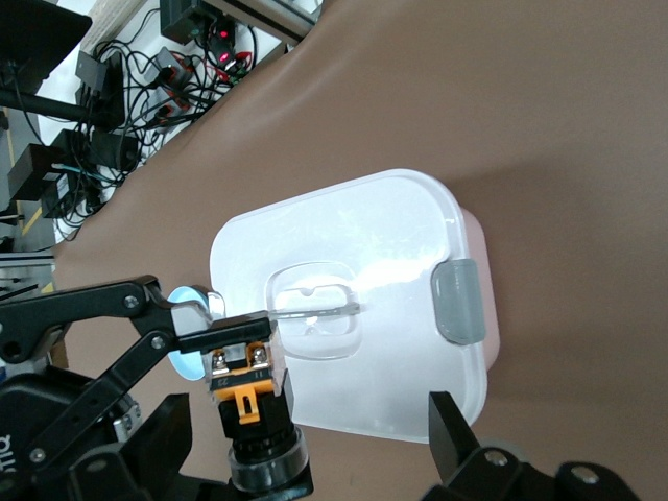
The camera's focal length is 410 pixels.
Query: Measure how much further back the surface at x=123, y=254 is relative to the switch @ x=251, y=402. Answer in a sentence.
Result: The camera's distance to the surface at x=123, y=254 is greater than its distance to the switch @ x=251, y=402 by 81.2cm.
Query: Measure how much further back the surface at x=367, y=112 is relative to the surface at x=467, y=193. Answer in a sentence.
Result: The camera's distance to the surface at x=367, y=112 is greater than its distance to the surface at x=467, y=193 by 7.9cm.
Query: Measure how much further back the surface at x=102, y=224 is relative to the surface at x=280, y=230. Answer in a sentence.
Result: The camera's distance to the surface at x=102, y=224 is greater than its distance to the surface at x=280, y=230 by 62.8cm.
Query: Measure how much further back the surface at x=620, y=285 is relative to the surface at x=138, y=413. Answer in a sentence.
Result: The camera's distance to the surface at x=620, y=285 is greater than its distance to the surface at x=138, y=413 by 20.2cm.
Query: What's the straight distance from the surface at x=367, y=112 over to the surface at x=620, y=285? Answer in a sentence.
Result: As the crow flies, the surface at x=367, y=112 to the surface at x=620, y=285 is 35.5cm.
